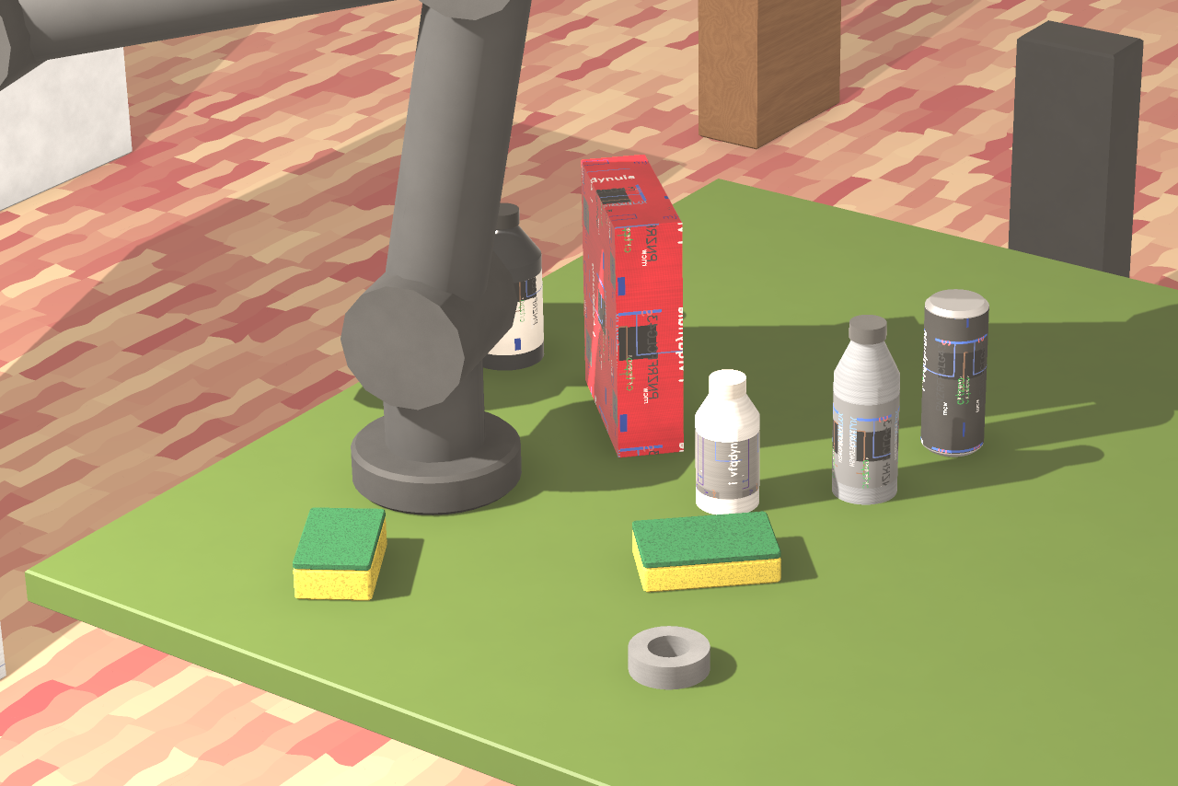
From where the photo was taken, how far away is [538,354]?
112.68 inches

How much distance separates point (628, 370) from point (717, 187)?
617 mm

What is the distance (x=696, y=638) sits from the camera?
7.799 feet

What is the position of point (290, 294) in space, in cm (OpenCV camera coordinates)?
(-47.4, -15.7, 507.2)

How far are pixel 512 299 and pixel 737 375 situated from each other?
0.200m

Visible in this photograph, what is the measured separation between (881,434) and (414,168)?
1.426ft

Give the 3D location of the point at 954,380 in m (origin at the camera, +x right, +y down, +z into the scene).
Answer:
(0.303, -0.010, 2.645)

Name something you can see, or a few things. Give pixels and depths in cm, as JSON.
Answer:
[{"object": "box", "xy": [633, 305], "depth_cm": 263.1}, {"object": "bottle", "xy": [727, 446], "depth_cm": 256.5}]

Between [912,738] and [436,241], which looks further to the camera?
[436,241]

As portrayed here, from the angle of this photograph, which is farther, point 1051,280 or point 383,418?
point 1051,280

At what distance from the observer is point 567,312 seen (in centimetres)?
296.2

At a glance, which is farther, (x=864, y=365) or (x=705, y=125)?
(x=705, y=125)

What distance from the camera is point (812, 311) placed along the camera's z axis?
2954 millimetres

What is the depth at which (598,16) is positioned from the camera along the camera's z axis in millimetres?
6266

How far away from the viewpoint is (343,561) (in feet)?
8.086

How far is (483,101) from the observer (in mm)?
2465

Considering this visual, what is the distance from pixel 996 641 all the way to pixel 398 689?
451 mm

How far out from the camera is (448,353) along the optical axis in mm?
2538
